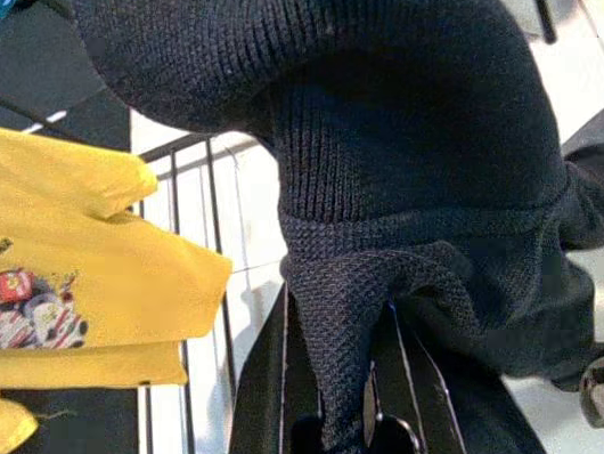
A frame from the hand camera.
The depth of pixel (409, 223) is 8.1 centimeters.
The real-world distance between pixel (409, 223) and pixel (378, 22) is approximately 3.4 centimeters.
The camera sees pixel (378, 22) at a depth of 6.2 centimeters.
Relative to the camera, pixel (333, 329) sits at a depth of 7.1 centimeters.
